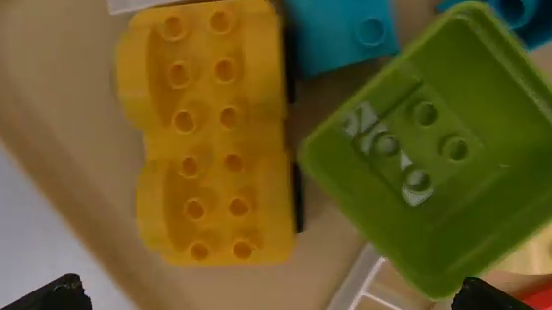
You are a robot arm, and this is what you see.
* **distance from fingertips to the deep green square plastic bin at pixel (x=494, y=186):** 3.3 in.
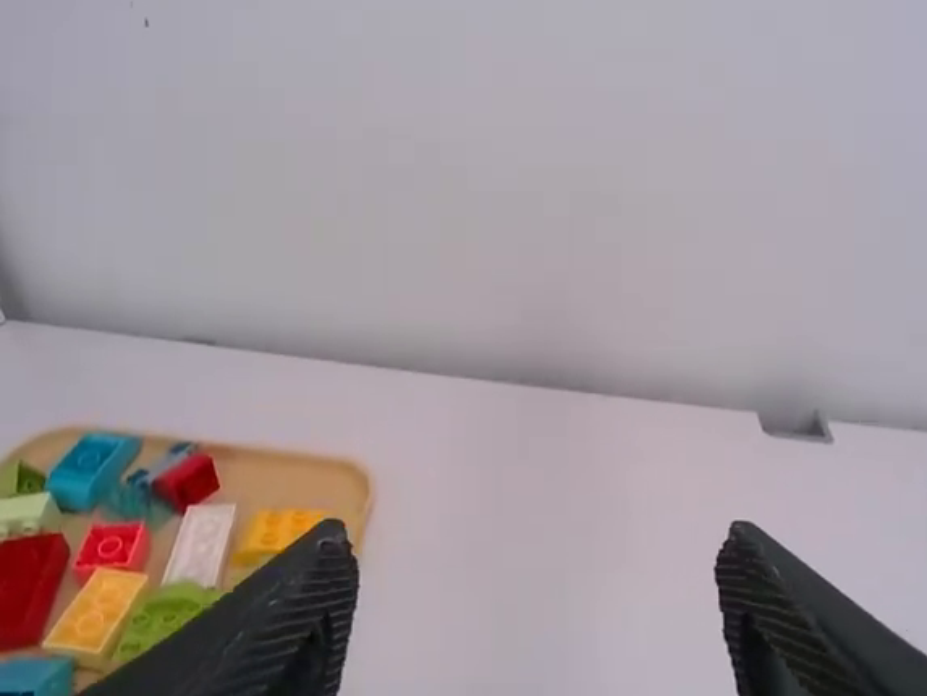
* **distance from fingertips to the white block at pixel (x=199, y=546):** 15.7 in.
